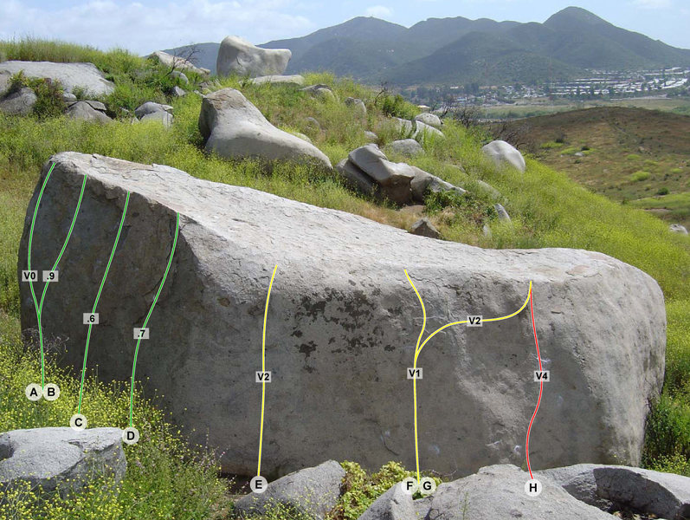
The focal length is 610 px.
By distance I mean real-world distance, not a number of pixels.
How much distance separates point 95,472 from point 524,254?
13.1 feet

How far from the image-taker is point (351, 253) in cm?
471

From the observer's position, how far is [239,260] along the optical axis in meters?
4.20

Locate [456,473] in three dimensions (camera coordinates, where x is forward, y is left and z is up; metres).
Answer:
(4.34, -0.80, -1.52)

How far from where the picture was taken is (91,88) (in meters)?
13.5

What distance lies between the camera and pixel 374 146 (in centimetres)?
1111

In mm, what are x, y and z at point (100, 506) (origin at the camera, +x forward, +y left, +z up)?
(2949, 1182, -1192)

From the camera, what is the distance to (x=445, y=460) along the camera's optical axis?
4.34m

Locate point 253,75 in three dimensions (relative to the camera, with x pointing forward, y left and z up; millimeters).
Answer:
(18594, 2801, 5615)

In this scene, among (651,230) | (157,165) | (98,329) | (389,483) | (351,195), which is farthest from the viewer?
(651,230)

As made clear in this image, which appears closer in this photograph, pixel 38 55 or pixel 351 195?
pixel 351 195

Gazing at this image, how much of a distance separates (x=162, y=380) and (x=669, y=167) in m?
43.1

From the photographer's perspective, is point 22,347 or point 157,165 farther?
point 157,165

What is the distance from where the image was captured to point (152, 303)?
432 cm

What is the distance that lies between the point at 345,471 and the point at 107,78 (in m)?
13.4

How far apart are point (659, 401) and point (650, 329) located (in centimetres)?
66

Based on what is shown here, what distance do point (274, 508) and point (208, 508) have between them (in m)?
0.43

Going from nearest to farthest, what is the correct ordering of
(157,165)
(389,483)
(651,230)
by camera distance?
(389,483)
(157,165)
(651,230)

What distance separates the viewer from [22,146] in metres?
10.3

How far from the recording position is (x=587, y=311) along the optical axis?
4.87 metres

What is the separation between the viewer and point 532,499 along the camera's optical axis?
307 cm

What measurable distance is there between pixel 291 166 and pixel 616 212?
806 cm
